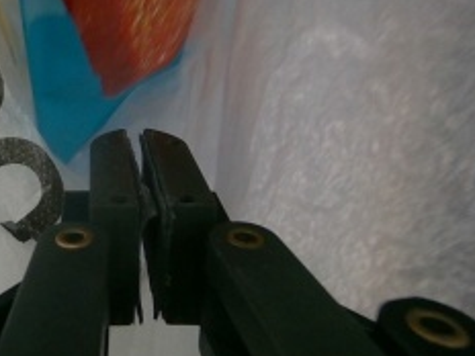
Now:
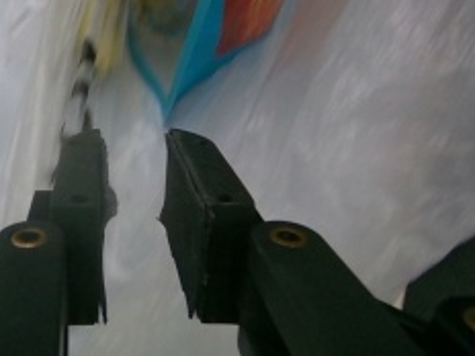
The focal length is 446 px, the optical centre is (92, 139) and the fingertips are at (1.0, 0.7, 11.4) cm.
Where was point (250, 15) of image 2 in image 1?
[137, 45]
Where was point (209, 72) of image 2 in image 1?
[107, 115]
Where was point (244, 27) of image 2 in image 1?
[134, 60]
